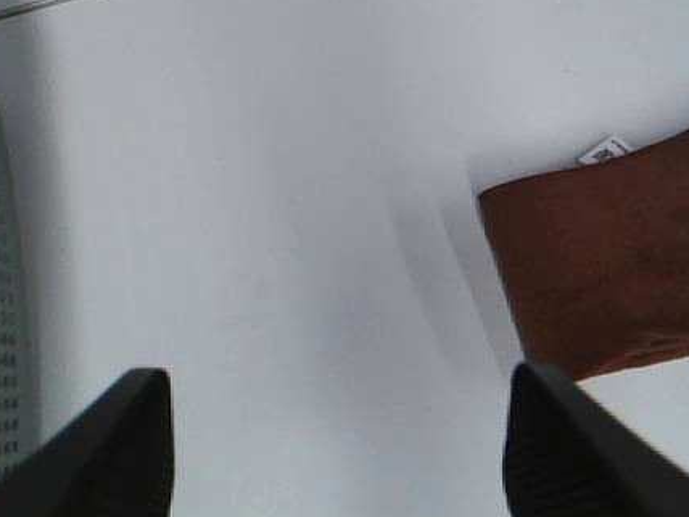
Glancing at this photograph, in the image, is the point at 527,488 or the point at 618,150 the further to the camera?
the point at 618,150

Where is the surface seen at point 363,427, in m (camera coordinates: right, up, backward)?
(0.010, -0.091, -0.434)

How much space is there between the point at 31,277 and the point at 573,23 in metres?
0.342

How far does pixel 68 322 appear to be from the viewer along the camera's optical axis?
44.1cm

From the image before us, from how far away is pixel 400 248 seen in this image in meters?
0.446

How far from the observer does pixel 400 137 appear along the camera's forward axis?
17.88 inches

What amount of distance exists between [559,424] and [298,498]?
0.350 metres

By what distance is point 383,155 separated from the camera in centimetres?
45.3

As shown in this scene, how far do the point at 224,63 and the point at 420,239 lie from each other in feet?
0.505

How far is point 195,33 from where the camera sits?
0.463 m

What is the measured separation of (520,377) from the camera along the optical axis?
116mm

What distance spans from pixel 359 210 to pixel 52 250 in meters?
0.174

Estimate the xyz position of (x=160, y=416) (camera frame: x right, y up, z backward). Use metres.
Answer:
(-0.025, -0.022, -0.111)

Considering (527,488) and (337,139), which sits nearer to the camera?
(527,488)

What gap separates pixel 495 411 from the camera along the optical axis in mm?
435

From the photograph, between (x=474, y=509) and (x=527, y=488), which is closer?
(x=527, y=488)

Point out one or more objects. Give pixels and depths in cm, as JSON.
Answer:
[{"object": "small white tag", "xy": [606, 153], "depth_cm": 44.5}]

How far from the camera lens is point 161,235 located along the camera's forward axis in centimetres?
44.7
